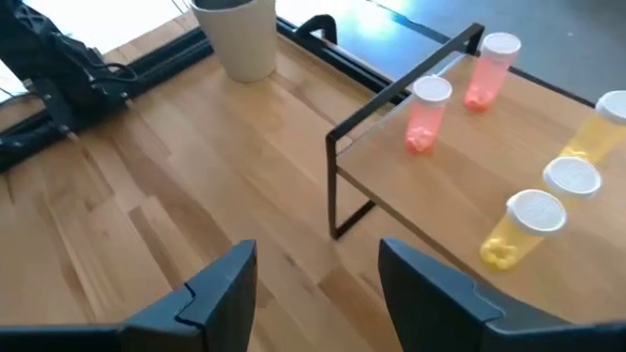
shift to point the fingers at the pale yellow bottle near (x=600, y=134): 20.0 cm to the right; 1.1 cm up.
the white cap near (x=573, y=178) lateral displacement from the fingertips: 15.1 cm to the right.
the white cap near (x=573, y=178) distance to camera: 19.6 cm.
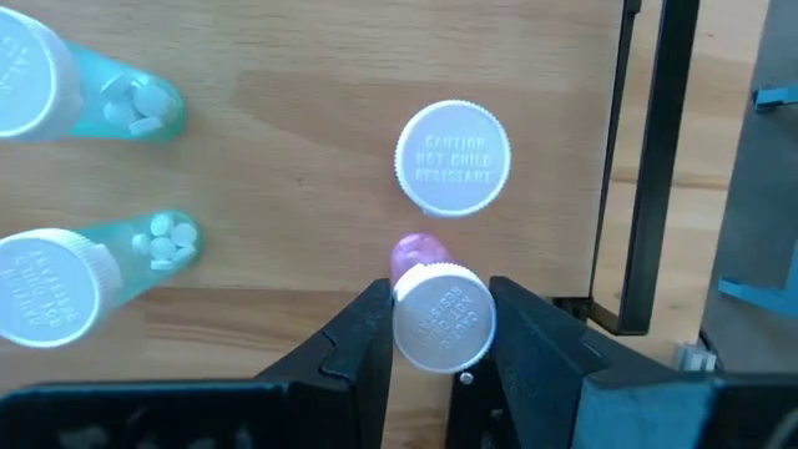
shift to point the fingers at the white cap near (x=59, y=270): 8.8 cm to the left; 1.5 cm up.
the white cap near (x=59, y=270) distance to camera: 8.9 cm.
